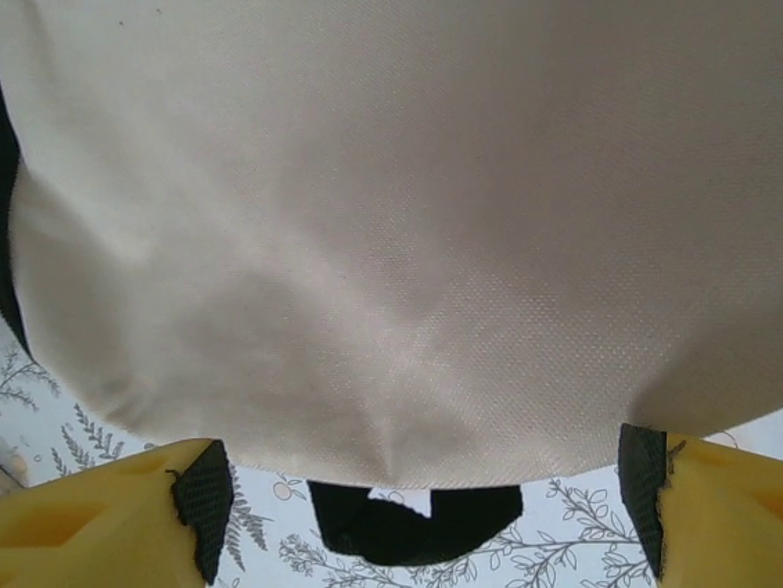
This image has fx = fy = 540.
**The black strap seen at (381, 531) sideways from the fingers: how far?**
12 millimeters left.

**What is the distance between the camera and the black strap seen at (381, 531)?
Options: 147 millimeters | 73 millimeters | 36 millimeters**
147 millimeters

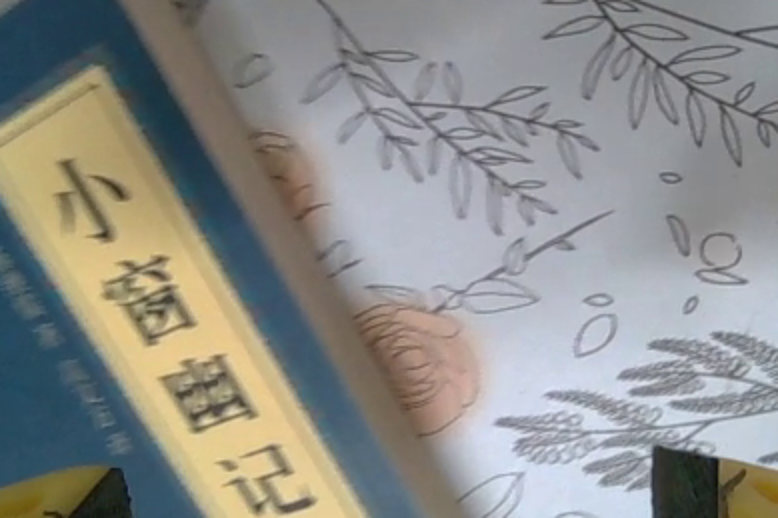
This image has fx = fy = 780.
**The blue book sideways from the fingers: how far?
Options: 61 millimeters left | 61 millimeters right**
61 millimeters left

**What is the distance between the camera and the blue book?
Options: 36 millimeters | 55 millimeters | 134 millimeters | 86 millimeters**
134 millimeters

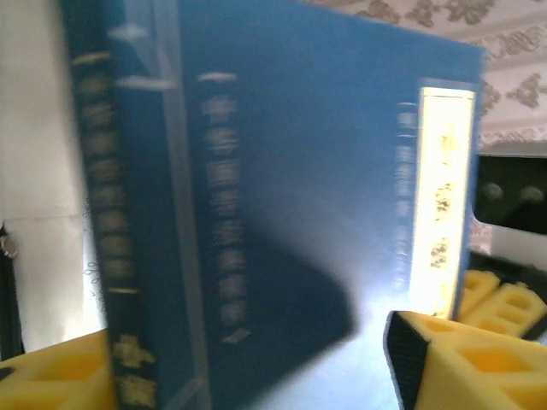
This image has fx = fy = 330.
**The blue book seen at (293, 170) sideways from the fingers: how far?**
2 millimeters right.

**What is the distance between the camera and the blue book?
Options: 20 millimeters | 72 millimeters | 10 millimeters | 38 millimeters**
72 millimeters

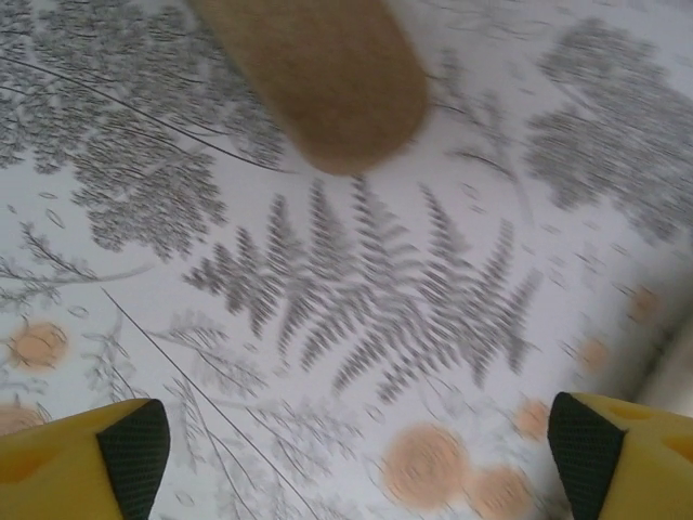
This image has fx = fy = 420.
**The tan roll seen at (332, 67) sideways from the fingers: how far?**
8 millimeters left.

**What is the distance between the camera and the tan roll seen at (332, 67)?
Options: 71 millimeters | 34 millimeters | 152 millimeters**
152 millimeters

